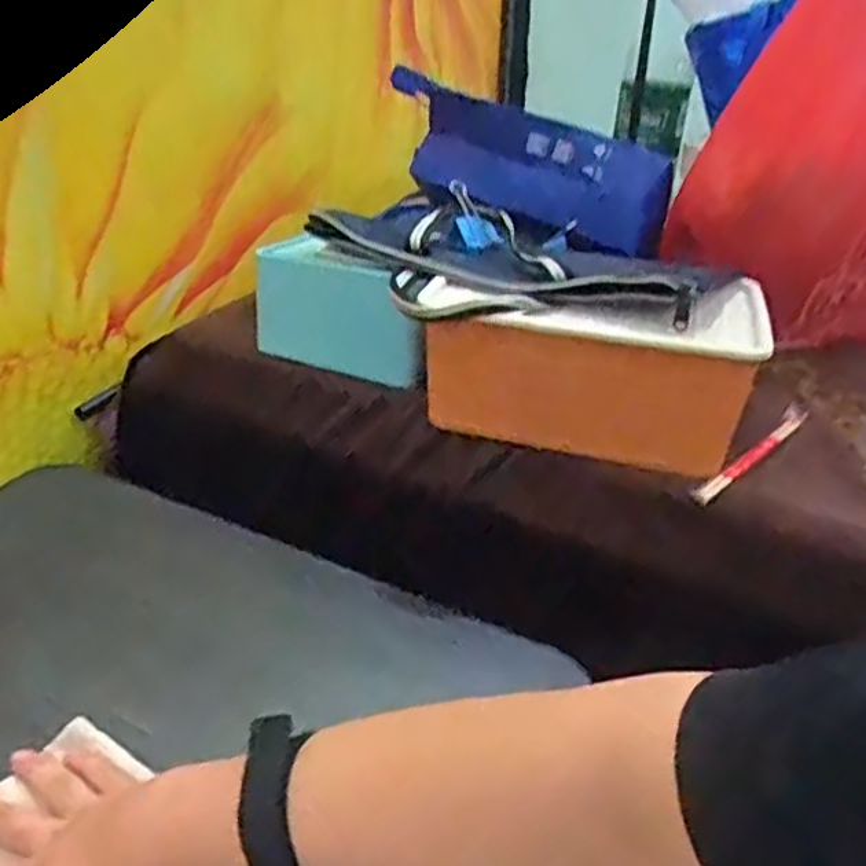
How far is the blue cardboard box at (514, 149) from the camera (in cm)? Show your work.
Opposite edges: (390, 80), (672, 173)
Real size ≈ 32.9 cm
Size in pixels = √((672 − 390)² + (173 − 80)²) = 297 px
Focal length ≈ 850 px
Depth = focal length × real size / size in pixels = 850 × 32.9 / 297 = 94.2 cm
